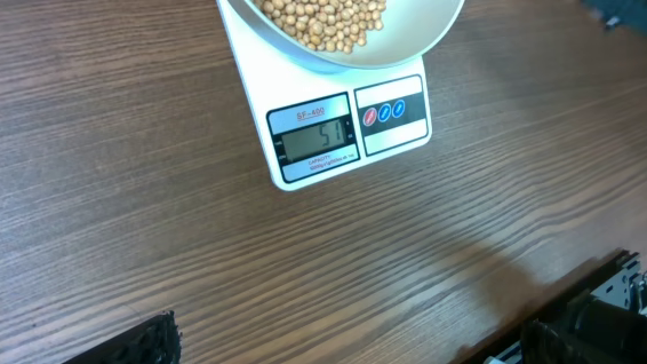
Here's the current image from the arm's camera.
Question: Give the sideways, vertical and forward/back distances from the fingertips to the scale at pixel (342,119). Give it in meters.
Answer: left 0.01 m, up 0.01 m and forward 0.22 m

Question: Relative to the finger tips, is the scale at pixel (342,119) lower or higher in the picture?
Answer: higher

